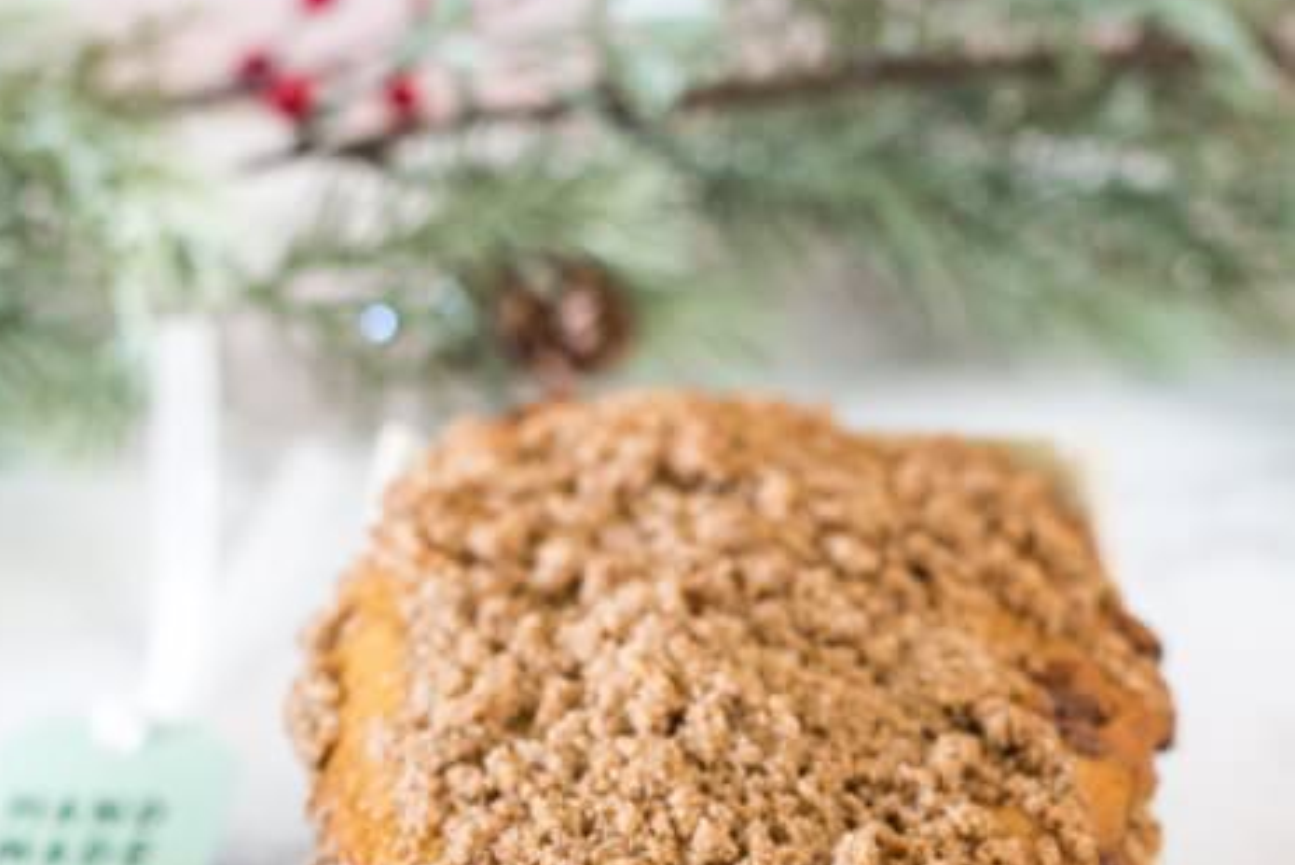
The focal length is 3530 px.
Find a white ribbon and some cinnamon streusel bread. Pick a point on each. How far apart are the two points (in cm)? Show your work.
White ribbon: pixel (191, 536), depth ≈ 64.2 cm
Cinnamon streusel bread: pixel (737, 796), depth ≈ 47.9 cm
Gap in the image plane ≈ 10.0 cm
Depth gap = 64.2 − 47.9 = 16.3 cm
Total distance = √(gap in the image plane² + depth gap²) = √(10.0² + 16.3²) = 19.1 cm
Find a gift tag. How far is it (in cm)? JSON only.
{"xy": [76, 841], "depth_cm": 58.6}
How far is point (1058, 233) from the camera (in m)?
0.685
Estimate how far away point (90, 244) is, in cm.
63.7
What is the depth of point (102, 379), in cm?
64.9
